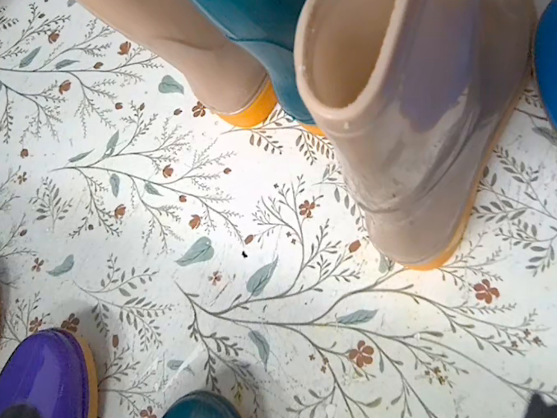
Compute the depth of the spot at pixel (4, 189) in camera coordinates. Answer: roughly 55.6 cm
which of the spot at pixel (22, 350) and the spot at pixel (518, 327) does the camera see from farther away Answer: the spot at pixel (22, 350)
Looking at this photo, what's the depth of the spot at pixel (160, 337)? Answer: roughly 44.4 cm
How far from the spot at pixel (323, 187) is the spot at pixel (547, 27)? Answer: roughly 19.4 cm
